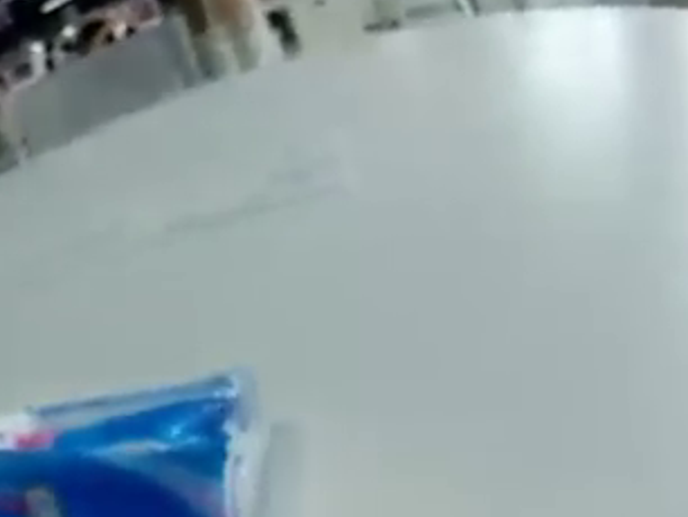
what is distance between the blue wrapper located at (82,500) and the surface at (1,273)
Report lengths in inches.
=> 15.1 inches
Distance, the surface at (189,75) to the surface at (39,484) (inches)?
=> About 37.3 inches apart.
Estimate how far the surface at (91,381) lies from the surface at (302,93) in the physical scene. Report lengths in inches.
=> Just about 18.5 inches.
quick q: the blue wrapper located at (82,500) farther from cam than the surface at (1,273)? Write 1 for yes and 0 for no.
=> 0
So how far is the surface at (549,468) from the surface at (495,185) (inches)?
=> 7.7 inches
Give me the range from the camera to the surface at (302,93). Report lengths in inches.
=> About 23.4 inches.
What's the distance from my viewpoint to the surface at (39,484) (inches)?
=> Estimated at 4.9 inches.
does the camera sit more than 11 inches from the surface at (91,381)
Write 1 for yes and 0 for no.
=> 0
